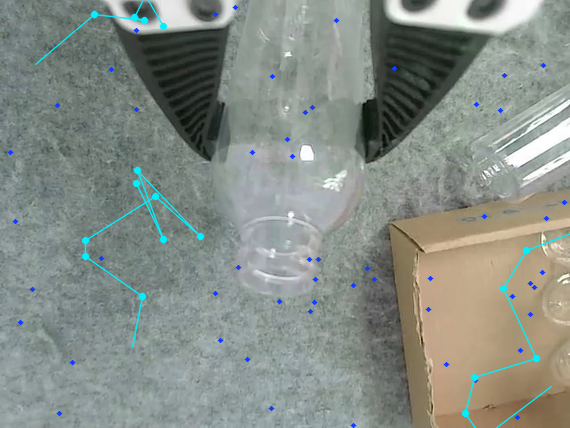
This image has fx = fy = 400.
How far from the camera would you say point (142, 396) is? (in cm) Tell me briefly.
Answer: 25.5 cm or so.
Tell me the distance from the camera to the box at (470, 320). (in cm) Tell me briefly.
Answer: 26.4 cm.
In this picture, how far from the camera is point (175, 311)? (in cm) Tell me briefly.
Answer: Roughly 24.6 cm.
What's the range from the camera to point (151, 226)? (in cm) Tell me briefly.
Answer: Close to 23.5 cm.
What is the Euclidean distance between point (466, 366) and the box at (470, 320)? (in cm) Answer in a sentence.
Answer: I get 3.2 cm.
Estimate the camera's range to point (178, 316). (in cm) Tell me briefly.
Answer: Around 24.7 cm.
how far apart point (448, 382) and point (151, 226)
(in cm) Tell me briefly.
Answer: About 21.9 cm, straight-line.
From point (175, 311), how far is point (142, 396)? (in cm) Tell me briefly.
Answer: Roughly 6.0 cm.
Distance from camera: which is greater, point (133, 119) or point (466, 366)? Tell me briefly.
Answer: Point (466, 366).
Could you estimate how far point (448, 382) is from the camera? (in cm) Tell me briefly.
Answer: Depth: 27.2 cm.
